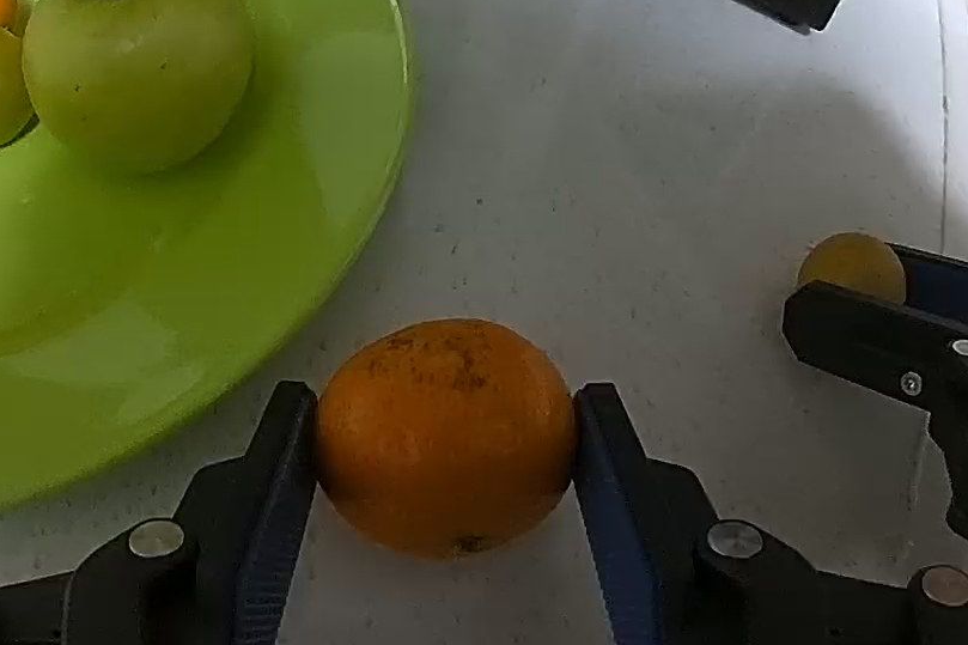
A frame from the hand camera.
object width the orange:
4 cm
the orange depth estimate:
10 cm
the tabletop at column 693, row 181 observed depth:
19 cm
